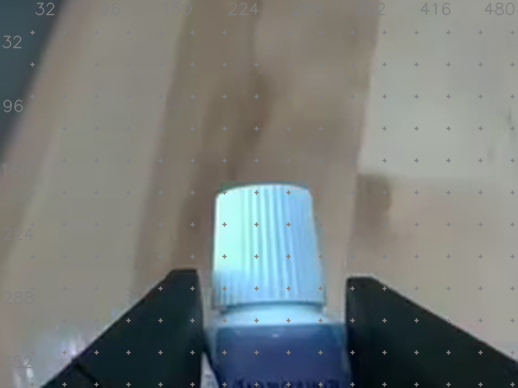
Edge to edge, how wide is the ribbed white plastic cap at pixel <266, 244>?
15 millimetres.
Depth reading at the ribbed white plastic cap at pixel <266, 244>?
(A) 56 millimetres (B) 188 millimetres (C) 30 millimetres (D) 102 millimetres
(D)
